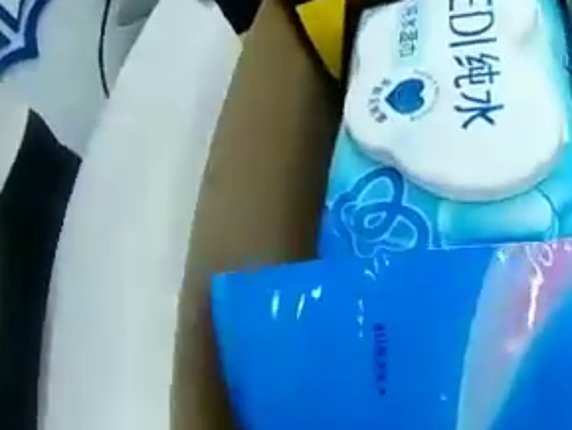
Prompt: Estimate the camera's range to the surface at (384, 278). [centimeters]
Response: 8.0cm

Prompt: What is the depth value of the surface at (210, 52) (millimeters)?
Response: 322mm

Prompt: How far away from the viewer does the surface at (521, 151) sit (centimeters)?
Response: 10.4cm

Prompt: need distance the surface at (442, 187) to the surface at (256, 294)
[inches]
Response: 2.4in

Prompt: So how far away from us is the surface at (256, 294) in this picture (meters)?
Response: 0.094m

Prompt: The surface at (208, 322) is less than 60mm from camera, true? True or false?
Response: false

